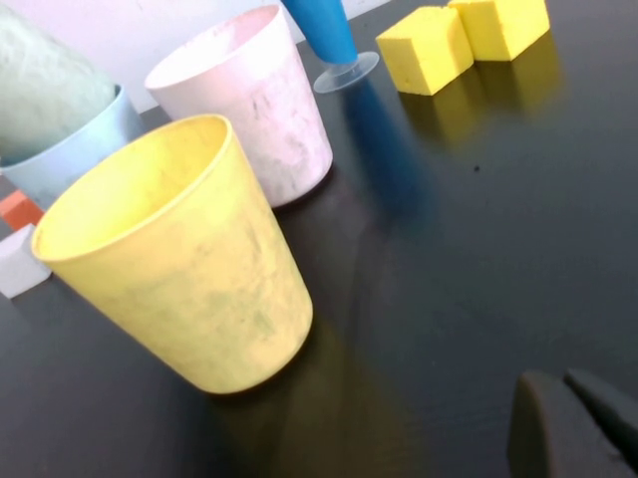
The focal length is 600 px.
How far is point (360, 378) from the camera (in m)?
0.205
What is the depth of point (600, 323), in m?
0.178
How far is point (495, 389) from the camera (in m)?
0.177
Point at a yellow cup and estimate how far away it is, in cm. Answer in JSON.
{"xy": [166, 238], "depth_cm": 18.1}
